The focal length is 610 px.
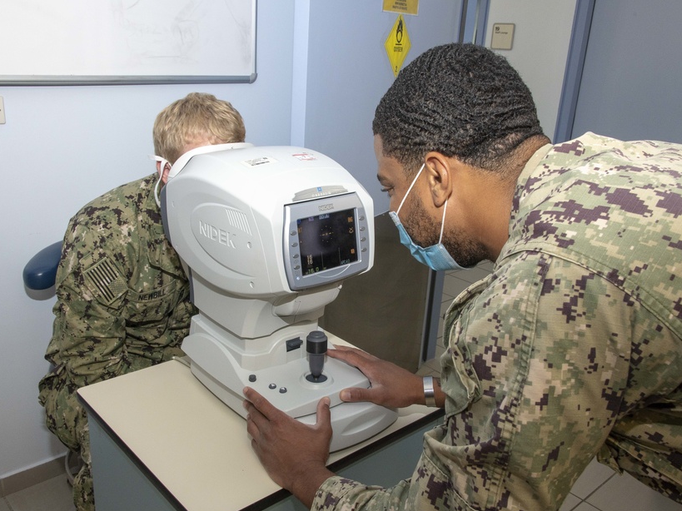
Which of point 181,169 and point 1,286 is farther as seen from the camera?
point 1,286

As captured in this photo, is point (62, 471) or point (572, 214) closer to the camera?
point (572, 214)

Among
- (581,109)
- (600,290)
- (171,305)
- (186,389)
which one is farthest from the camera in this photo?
(581,109)

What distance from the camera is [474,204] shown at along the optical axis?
914mm

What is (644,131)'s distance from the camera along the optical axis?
3.71m

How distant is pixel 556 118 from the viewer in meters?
4.04

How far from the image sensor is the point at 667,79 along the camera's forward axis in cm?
357

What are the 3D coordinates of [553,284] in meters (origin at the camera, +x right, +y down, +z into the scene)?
(0.24, 0.03, 0.68)

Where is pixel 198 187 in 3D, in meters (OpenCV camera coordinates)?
(-0.25, -0.12, 1.07)

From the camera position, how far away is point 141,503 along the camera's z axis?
3.89 feet

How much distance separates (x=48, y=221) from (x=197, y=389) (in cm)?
87

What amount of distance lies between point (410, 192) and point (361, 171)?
1519 mm

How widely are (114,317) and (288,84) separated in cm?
115

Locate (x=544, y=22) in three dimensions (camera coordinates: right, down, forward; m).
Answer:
(1.30, -1.49, 3.93)

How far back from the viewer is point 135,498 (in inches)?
47.6

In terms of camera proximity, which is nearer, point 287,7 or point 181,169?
point 181,169

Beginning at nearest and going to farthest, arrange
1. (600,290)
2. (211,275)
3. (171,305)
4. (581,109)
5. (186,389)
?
(600,290)
(211,275)
(186,389)
(171,305)
(581,109)

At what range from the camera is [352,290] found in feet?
8.26

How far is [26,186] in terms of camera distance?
1.78 meters

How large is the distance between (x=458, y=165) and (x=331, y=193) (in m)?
0.25

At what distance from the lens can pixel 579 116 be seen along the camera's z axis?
4.02m

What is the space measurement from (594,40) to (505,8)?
637 millimetres

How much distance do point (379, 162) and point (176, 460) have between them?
0.66 metres
